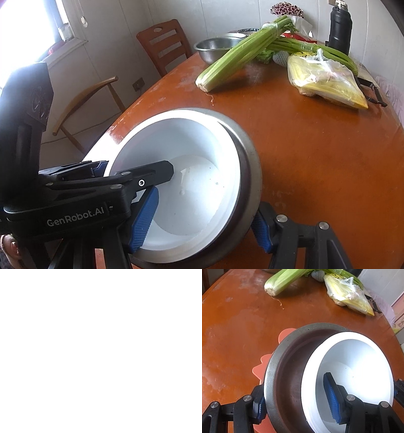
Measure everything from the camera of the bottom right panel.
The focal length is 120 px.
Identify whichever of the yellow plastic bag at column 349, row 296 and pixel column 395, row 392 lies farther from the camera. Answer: yellow plastic bag at column 349, row 296
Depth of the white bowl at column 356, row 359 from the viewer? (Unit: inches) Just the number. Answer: 5.3
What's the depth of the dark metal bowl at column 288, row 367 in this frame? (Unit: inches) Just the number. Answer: 4.2
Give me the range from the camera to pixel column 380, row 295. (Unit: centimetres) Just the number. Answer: 113.4
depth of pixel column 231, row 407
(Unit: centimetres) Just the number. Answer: 6.8
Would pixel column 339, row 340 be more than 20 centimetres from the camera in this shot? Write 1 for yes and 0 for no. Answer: 0
